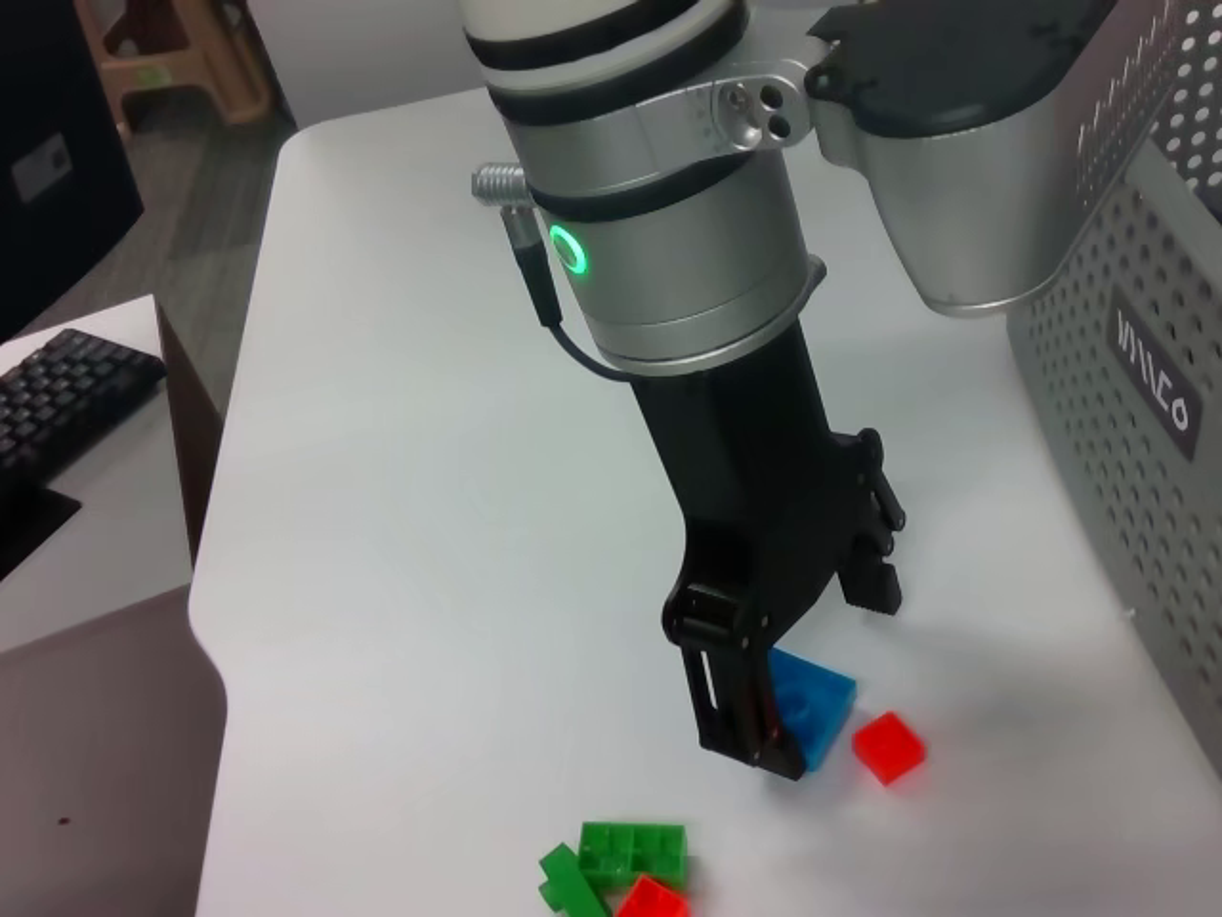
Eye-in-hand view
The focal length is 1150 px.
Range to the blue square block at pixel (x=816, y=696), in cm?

37 centimetres

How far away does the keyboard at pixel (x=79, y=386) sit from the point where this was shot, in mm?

897 millimetres

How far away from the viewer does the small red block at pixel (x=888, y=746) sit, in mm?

354 millimetres

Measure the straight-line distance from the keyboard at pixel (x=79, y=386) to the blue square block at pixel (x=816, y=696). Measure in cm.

72 centimetres

